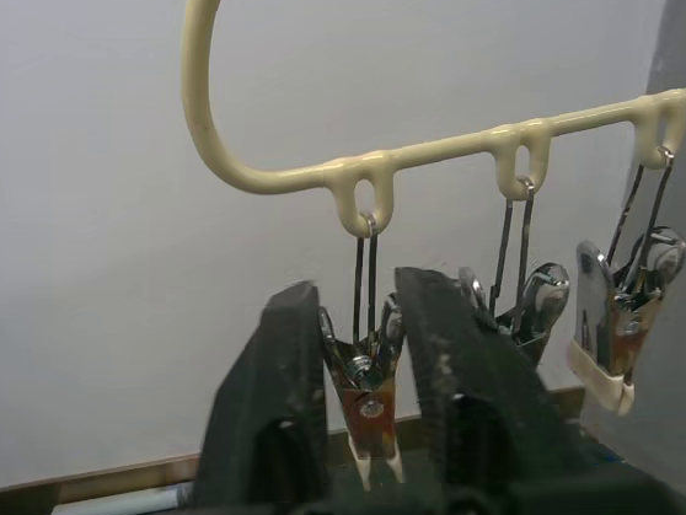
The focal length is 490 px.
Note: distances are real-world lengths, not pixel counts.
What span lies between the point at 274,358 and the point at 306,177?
2.31 inches

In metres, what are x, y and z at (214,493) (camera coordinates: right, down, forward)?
(-0.016, 0.030, 0.060)

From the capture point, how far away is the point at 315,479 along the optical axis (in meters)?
0.068

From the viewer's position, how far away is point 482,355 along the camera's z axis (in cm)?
7.3

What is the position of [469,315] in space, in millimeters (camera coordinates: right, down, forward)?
(21, 10, 81)

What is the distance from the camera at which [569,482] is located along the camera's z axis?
5.0 cm

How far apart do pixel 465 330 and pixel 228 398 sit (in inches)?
1.52

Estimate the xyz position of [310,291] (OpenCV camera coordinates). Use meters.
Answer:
(-0.007, 0.007, 0.104)

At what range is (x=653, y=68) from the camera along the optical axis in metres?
0.832

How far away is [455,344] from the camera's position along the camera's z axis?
0.075m

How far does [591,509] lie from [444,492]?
1.4 cm

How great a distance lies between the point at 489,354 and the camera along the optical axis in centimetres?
7.4

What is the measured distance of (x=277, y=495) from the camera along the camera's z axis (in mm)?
66

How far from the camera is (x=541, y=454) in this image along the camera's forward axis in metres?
0.060

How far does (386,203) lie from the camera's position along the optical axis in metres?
0.143

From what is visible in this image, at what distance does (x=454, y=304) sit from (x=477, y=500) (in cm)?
3.8

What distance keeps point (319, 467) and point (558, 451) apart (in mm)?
32
